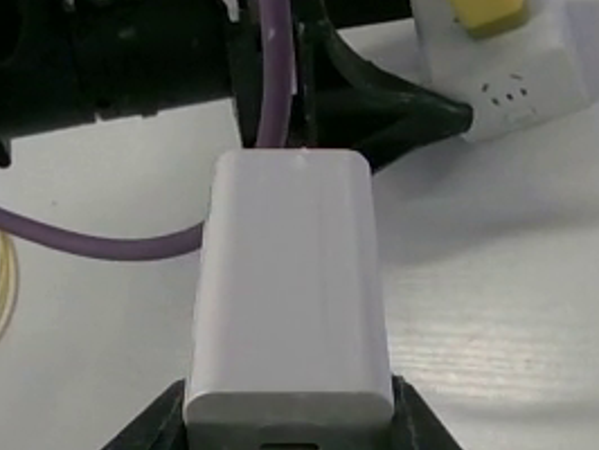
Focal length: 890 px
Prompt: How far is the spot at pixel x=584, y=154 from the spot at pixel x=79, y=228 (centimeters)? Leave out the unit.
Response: 29.3

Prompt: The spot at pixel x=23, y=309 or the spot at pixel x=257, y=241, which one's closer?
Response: spot at pixel x=257, y=241

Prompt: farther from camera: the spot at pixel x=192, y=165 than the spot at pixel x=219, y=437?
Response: yes

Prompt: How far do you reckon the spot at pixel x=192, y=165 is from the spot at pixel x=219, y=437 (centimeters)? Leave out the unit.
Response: 39.0

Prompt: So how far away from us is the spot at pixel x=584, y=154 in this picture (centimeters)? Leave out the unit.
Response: 39.5

